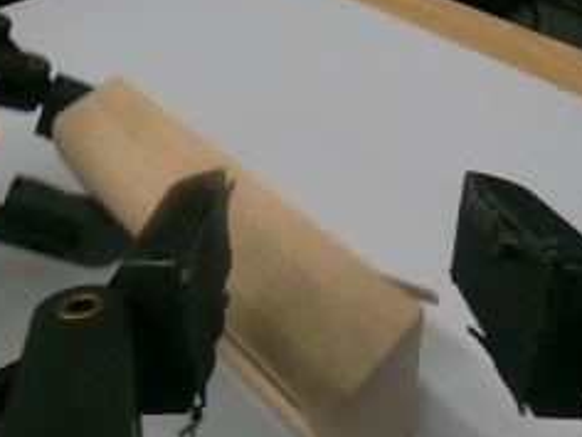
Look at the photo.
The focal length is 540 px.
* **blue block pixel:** No blue block in view
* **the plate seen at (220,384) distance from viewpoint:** No plate in this image
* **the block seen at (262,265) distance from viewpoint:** 133 mm
